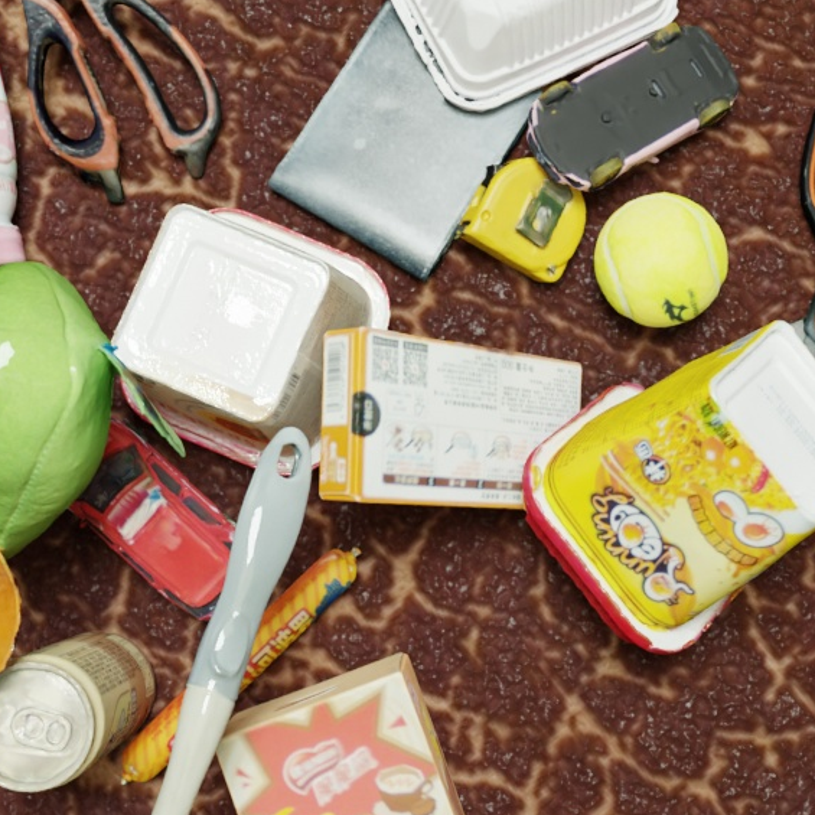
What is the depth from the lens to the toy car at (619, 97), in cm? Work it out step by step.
Edges: (536, 160), (723, 53)
True size parallel to the image plane ≈ 10.8 cm
Size in pixels = √((723 − 536)² + (160 − 53)²) = 215 px
Focal length ≈ 1320 px
Depth = focal length × true size / size in pixels = 1320 × 10.8 / 215 = 66.3 cm
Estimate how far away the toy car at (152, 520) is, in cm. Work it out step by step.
Edges: (112, 420), (204, 619)
True size parallel to the image plane ≈ 10.8 cm
Size in pixels = √((204 − 112)² + (619 − 420)²) = 219 px
Depth = focal length × true size / size in pixels = 1320 × 10.8 / 219 = 65.1 cm
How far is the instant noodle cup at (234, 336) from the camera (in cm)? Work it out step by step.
Edges: (160, 226), (387, 326)
True size parallel to the image plane ≈ 11.6 cm
Size in pixels = √((387 − 160)² + (326 − 226)²) = 248 px
Depth = focal length × true size / size in pixels = 1320 × 11.6 / 248 = 61.7 cm
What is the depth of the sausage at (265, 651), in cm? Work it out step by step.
Edges: (122, 779), (358, 548)
True size parallel to the image plane ≈ 16.5 cm
Size in pixels = √((358 − 122)² + (779 − 548)²) = 330 px
Depth = focal length × true size / size in pixels = 1320 × 16.5 / 330 = 66.0 cm
